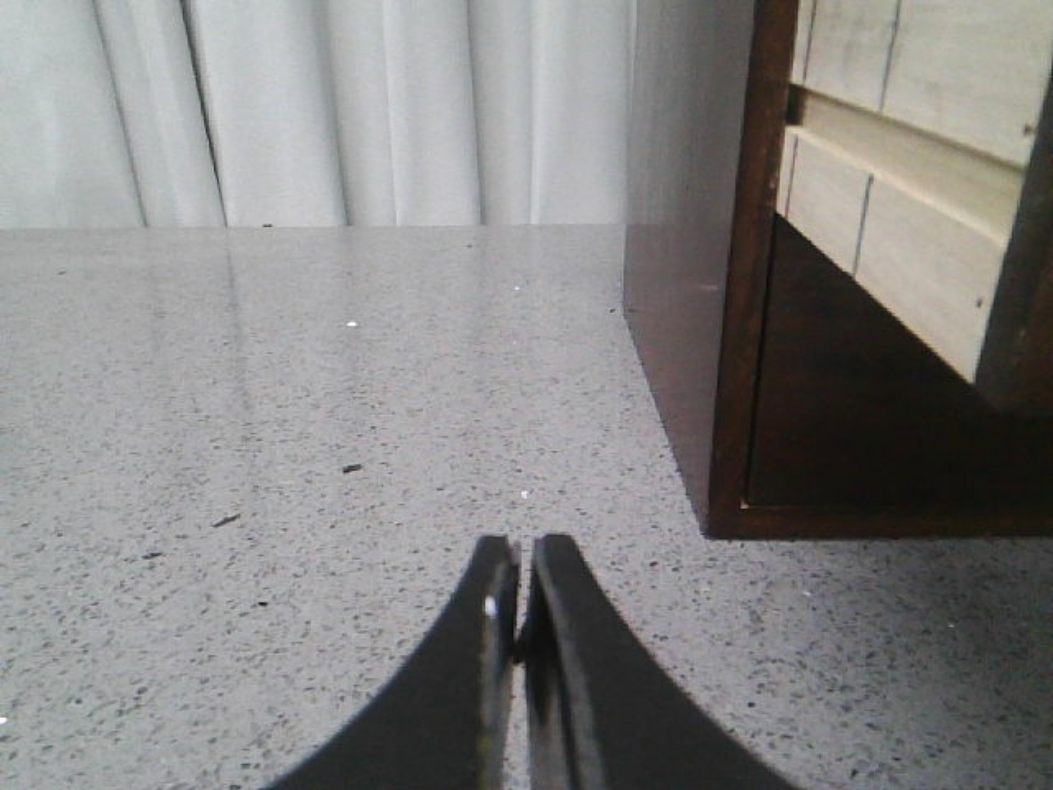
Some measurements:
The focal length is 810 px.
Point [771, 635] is 0.0 cm above the table.
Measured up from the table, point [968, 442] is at 4.0 cm.
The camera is 16.8 cm above the table.
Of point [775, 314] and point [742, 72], point [775, 314] is lower.
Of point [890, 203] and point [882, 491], point [890, 203] is higher.
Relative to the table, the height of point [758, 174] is 12.6 cm.
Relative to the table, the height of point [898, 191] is 13.6 cm.
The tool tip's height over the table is 9.3 cm.
